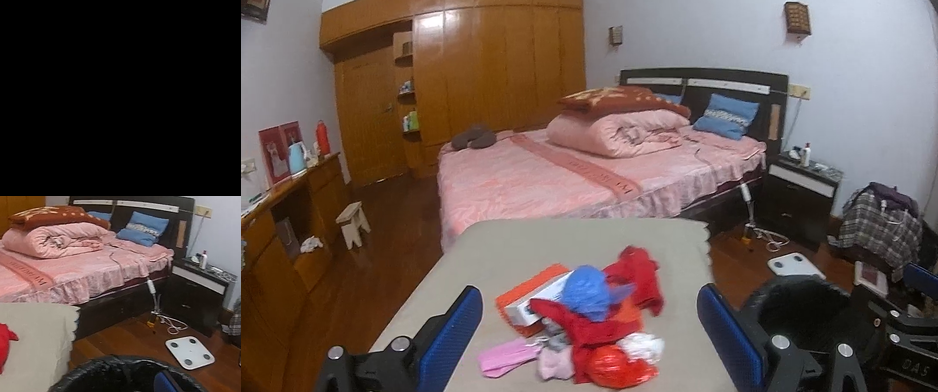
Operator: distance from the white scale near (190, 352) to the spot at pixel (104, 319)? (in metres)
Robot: 0.64 meters
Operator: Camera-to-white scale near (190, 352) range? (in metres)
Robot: 1.26 meters
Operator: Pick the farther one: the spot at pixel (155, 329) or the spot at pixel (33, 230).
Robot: the spot at pixel (155, 329)
